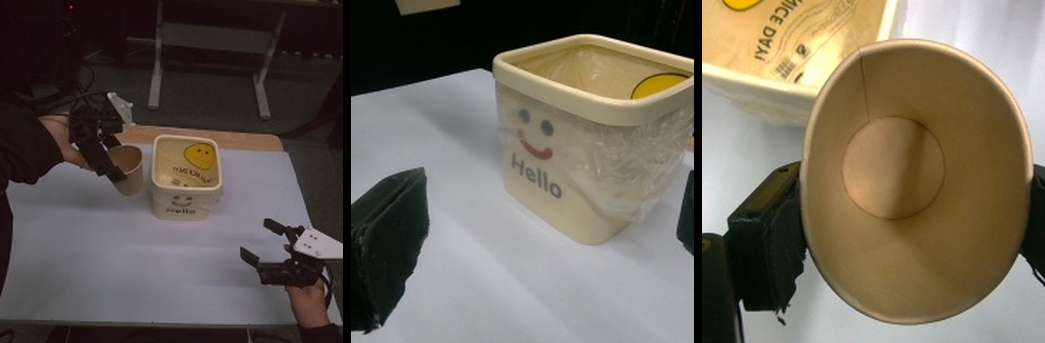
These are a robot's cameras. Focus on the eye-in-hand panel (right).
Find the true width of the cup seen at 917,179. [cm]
6.0
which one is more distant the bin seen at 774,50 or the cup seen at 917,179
bin
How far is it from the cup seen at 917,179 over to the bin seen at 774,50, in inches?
9.3
